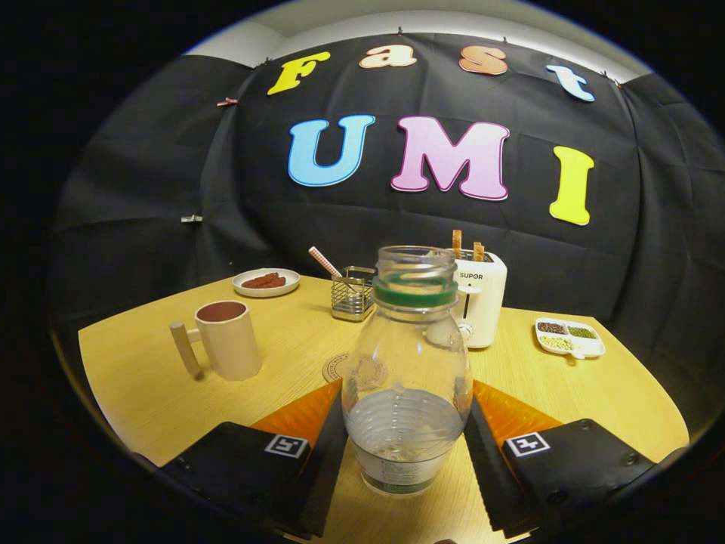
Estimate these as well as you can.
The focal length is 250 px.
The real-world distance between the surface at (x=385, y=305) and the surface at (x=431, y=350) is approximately 2.7 centimetres.
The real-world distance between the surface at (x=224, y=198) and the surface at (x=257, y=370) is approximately 98.9 centimetres.
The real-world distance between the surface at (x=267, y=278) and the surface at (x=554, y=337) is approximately 70.9 centimetres.
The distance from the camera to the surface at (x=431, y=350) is 8.8 centimetres.
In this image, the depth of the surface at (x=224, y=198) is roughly 96.5 centimetres.
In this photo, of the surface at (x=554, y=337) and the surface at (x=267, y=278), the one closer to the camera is the surface at (x=554, y=337).
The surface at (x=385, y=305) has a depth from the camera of 9.3 centimetres.
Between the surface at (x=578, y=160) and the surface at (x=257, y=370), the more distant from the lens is the surface at (x=578, y=160).
